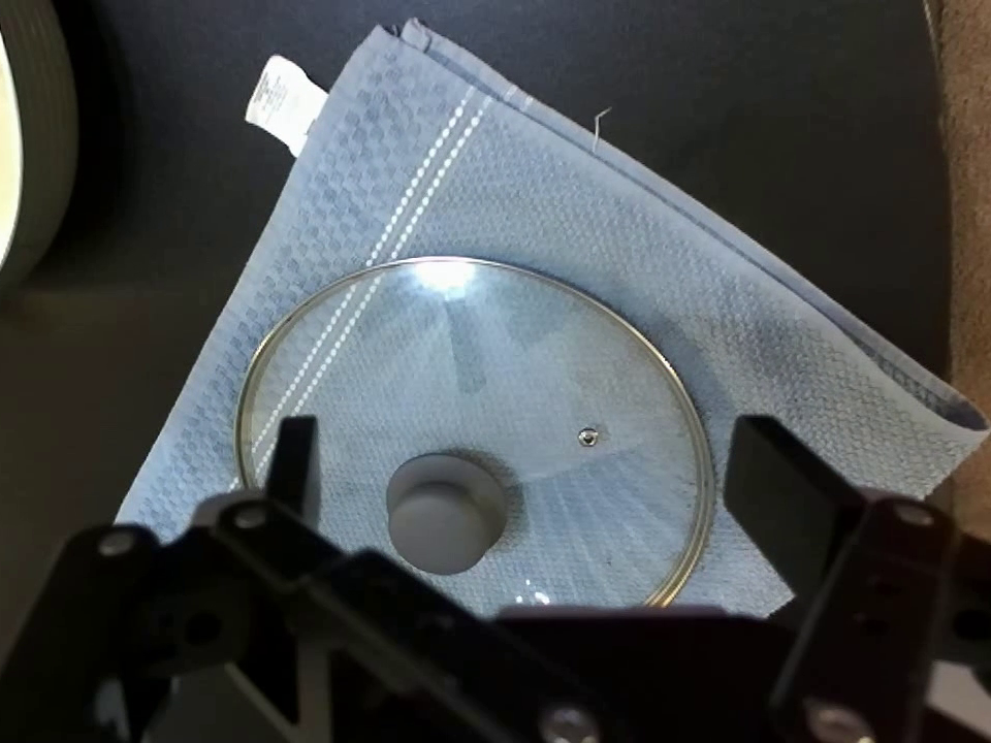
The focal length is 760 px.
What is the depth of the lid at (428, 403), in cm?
40.6
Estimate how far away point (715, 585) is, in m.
0.414
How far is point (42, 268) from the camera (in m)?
0.449
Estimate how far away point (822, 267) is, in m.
0.337
